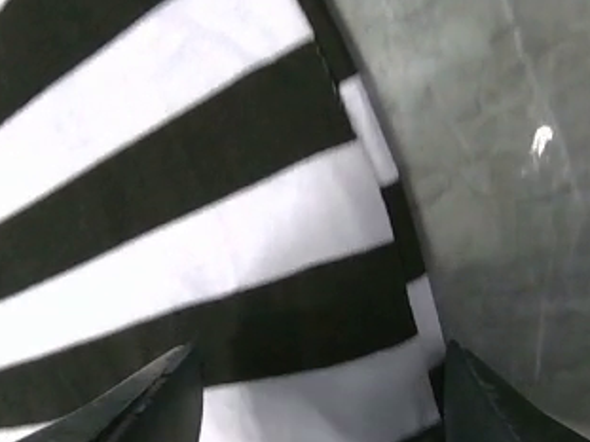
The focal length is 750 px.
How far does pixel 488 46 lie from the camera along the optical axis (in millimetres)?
118

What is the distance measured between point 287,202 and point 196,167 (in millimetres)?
22

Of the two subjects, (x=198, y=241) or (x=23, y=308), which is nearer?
(x=198, y=241)

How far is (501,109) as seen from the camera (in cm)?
12.0

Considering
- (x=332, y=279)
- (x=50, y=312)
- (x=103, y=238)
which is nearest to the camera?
(x=332, y=279)

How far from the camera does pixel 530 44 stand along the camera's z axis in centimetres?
11.4

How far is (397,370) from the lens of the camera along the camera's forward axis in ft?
0.494

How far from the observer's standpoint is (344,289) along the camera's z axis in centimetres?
15.0

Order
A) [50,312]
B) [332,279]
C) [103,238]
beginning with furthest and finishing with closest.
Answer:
1. [50,312]
2. [103,238]
3. [332,279]

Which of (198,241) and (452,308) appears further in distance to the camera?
(198,241)

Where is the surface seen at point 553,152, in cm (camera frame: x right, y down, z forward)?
(4.2, -1.1, 11.9)

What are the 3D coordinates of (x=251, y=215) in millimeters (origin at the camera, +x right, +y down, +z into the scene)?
(-9, -1, 156)

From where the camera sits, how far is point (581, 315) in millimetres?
128

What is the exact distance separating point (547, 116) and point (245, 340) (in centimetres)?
8.6

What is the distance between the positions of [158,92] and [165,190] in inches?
0.87

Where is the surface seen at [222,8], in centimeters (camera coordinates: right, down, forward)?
(-1.3, -3.8, 13.9)

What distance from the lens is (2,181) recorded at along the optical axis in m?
0.194

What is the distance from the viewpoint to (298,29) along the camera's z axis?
5.24 inches

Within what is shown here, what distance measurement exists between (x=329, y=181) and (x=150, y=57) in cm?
4.4

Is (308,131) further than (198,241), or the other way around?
(198,241)

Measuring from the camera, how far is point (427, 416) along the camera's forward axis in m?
0.151

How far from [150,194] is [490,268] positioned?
77mm
